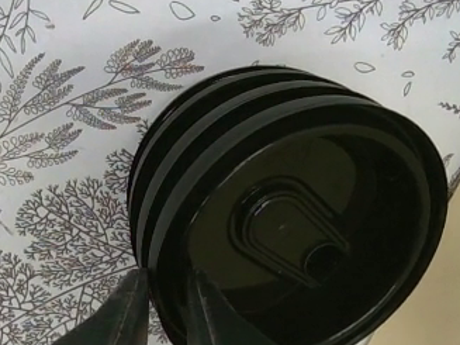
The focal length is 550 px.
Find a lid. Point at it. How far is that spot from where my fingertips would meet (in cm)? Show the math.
Where the fingertips would meet: at (167, 283), depth ≈ 14.9 cm
Lid: at (276, 183), depth ≈ 14.3 cm
Forward = object depth − fingertip depth = 14.3 − 14.9 = -0.6 cm
Right of the fingertips ≈ 2.8 cm
Down from the fingertips ≈ -2.6 cm
Distance = √(forward² + right² + down²) = √((-0.6)² + 2.8² + (-2.6)²) = 3.9 cm
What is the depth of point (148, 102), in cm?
19.7
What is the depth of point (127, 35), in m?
0.190
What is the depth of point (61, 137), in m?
0.196
